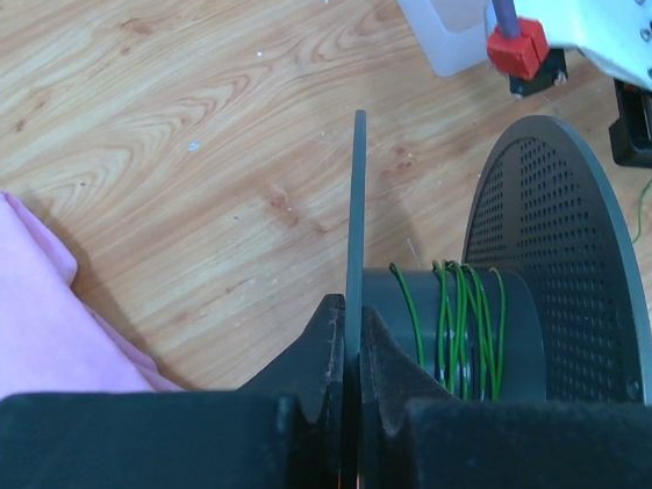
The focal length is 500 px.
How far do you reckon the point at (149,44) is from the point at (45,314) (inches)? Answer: roughly 8.2 in
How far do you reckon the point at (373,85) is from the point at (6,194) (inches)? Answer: roughly 10.4 in
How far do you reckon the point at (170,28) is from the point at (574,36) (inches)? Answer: roughly 11.7 in
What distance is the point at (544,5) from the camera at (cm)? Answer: roughly 20.2 cm
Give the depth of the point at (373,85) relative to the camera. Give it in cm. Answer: roughly 36.1 cm
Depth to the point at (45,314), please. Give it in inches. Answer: roughly 12.7 in
